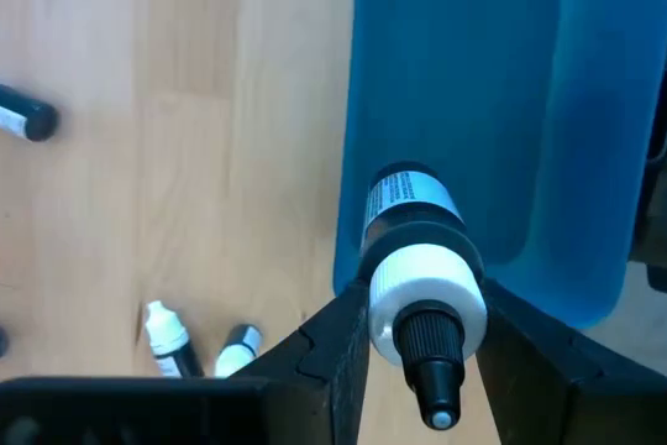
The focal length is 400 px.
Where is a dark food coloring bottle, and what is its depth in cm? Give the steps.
Position in the image: (26, 116)
Edges: (3, 129), (19, 92)
Apparent span = sqrt((19 - 3)**2 + (129 - 92)**2) = 40 px
Physical span ~ 1.9 cm
Distance = focal length * physical span / apparent span = 400 * 1.9 / 40 = 19.0 cm
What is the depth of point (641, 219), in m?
0.212
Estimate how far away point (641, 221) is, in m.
0.212
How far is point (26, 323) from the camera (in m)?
0.208
